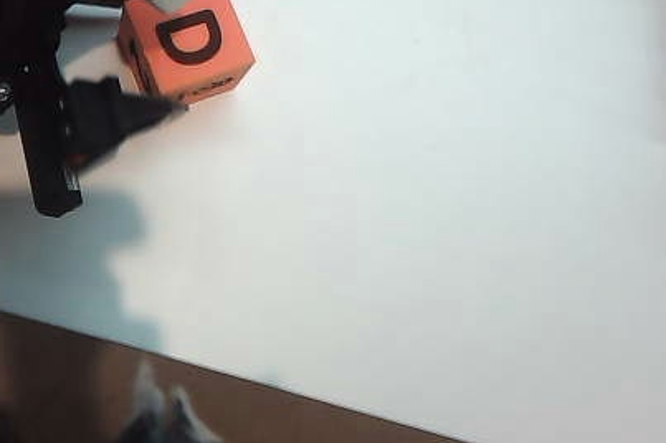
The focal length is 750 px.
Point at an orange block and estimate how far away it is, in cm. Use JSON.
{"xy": [189, 53], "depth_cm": 36.6}
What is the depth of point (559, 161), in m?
0.460
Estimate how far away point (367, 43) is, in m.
0.447
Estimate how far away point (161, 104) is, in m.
0.352
